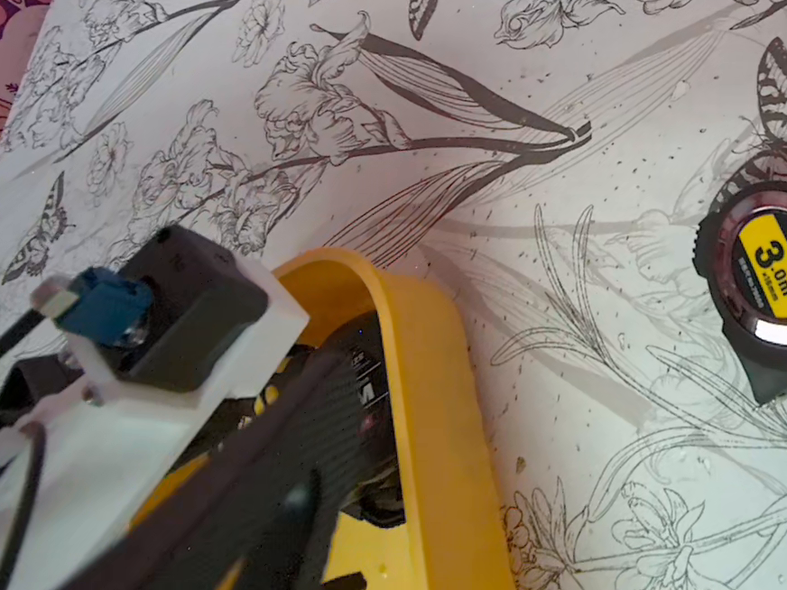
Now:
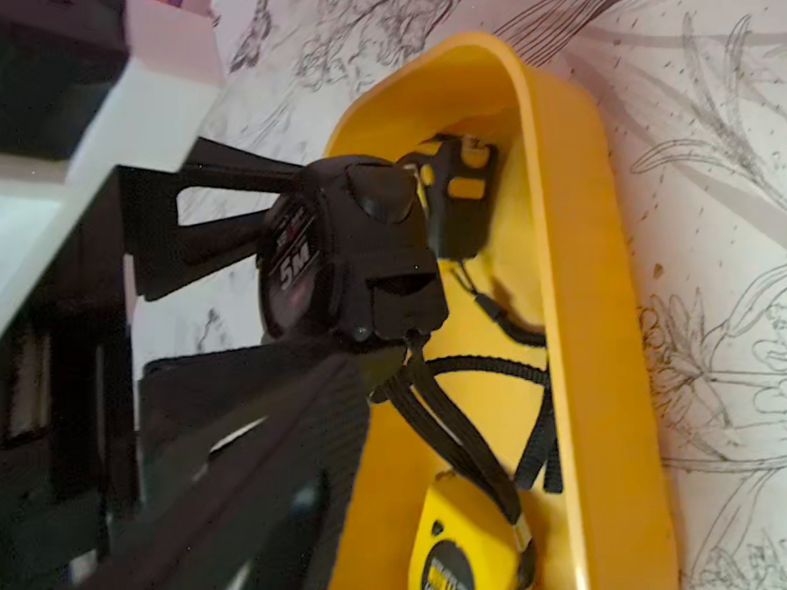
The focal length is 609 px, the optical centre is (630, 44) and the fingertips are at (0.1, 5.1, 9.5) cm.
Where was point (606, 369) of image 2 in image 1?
[470, 582]
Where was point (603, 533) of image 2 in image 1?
out of view
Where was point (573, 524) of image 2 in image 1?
out of view
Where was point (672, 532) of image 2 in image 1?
out of view
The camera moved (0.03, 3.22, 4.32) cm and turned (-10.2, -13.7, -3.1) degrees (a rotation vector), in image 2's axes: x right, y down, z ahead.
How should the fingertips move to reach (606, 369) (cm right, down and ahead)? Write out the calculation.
In image 1: (470, 582)
Lens distortion: small, but non-square pixels can throw off triangulation
Depth by eye ≈ 21.6 cm
Right of the camera ≈ -0.8 cm
Down from the camera ≈ 10.8 cm
Offset = (right, down, depth) - fingertips = (-0.8, 10.8, 21.6) - (0.1, 5.1, 9.5) = (-0.9, 5.7, 12.1) cm
Is that point where the fingertips would close? no
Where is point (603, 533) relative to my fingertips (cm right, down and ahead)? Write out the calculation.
In image 1: out of view, so can't triangulate
Depth by eye ≈ 18.5 cm
Right of the camera ≈ -0.8 cm
Down from the camera ≈ 13.9 cm
Offset = (right, down, depth) - fingertips = (-0.8, 13.9, 18.5) - (0.1, 5.1, 9.5) = (-0.9, 8.8, 9.0) cm
Is that point where the fingertips would close? no
